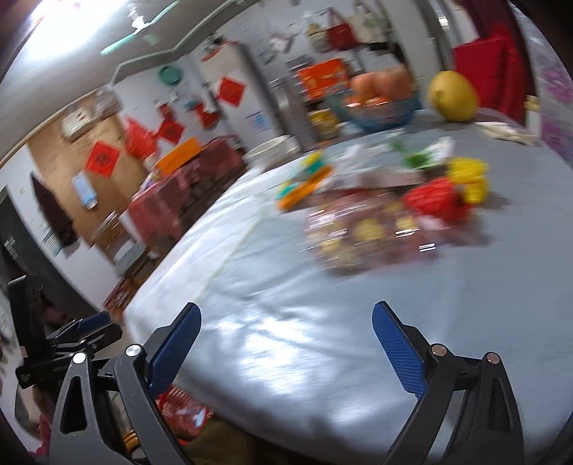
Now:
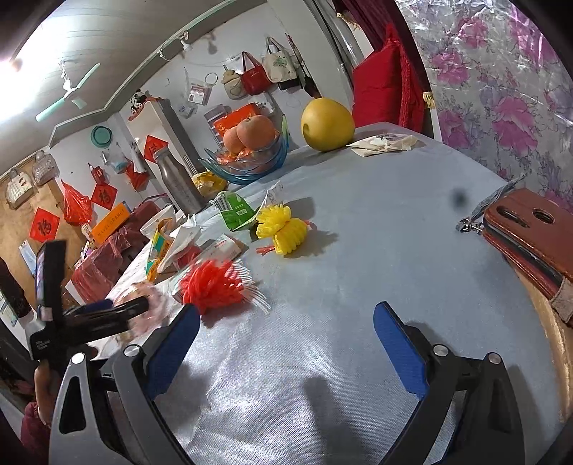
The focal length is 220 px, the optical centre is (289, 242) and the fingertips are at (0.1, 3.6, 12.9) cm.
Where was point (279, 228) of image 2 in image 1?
[480, 179]
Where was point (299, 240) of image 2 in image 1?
[486, 194]
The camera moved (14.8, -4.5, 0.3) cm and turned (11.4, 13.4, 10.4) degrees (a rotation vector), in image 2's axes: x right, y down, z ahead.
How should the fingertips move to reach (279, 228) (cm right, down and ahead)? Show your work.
In image 1: (480, 179)
Lens distortion: too large to triangulate
Depth ≈ 20.5 cm
Right of the camera = (x - centre x) * depth / focal length = (279 - 289) * 20.5 / 220 = -0.9 cm
Down from the camera = (y - centre y) * depth / focal length = (228 - 242) * 20.5 / 220 = -1.3 cm
From the fingertips = (right, down, depth) - fingertips = (-0.9, -1.3, 20.5) - (0.1, 3.6, 12.9) = (-1.0, -4.9, 7.6) cm
Is that point where the fingertips would close? no
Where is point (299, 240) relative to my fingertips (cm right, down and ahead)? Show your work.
In image 1: (486, 194)
Lens distortion: too large to triangulate
Depth ≈ 21.4 cm
Right of the camera = (x - centre x) * depth / focal length = (299 - 289) * 21.4 / 220 = 1.0 cm
Down from the camera = (y - centre y) * depth / focal length = (240 - 242) * 21.4 / 220 = -0.2 cm
From the fingertips = (right, down, depth) - fingertips = (1.0, -0.2, 21.4) - (0.1, 3.6, 12.9) = (0.9, -3.8, 8.5) cm
Is that point where the fingertips would close? no
